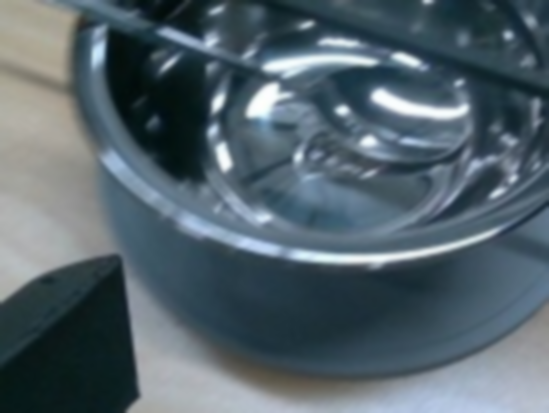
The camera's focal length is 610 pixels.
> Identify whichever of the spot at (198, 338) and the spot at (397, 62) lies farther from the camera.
Looks like the spot at (397, 62).
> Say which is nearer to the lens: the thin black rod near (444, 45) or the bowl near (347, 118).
The thin black rod is closest.
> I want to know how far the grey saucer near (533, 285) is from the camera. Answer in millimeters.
That's 165 mm.
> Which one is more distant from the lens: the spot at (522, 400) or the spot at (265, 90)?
I'd go with the spot at (265, 90).
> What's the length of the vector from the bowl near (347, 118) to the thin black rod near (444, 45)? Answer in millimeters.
Best guess: 47 mm.
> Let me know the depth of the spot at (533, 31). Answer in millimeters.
The camera is 170 mm from the spot at (533, 31).
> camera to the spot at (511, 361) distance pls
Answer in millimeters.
Looks like 157 mm.
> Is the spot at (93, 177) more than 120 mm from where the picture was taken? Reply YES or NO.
YES.
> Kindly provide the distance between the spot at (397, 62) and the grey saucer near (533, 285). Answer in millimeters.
About 83 mm apart.
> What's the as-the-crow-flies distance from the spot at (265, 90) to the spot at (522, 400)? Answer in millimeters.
My estimate is 121 mm.
